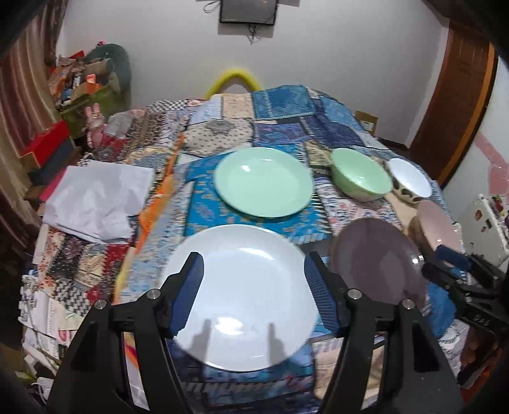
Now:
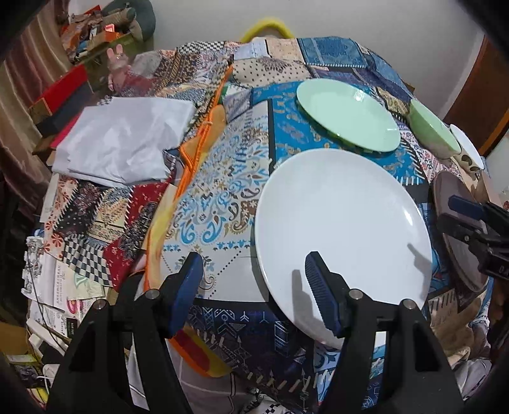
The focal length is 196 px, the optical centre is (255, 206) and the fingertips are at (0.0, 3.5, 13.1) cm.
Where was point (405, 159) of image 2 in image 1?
[310, 217]
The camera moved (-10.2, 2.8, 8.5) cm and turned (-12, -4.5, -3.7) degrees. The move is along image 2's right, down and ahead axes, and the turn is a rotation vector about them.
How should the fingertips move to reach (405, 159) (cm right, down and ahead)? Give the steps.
In image 1: (310, 217)
Lens distortion: too large to triangulate
Estimated depth ≈ 21.3 cm
Right of the camera ≈ 21.5 cm
Down from the camera ≈ -6.7 cm
From the fingertips = (right, down, depth) - fingertips = (21.5, -6.7, 21.3) - (0.0, 3.5, 13.1) = (21.5, -10.2, 8.2) cm
Would closing now pinch that exact spot? no
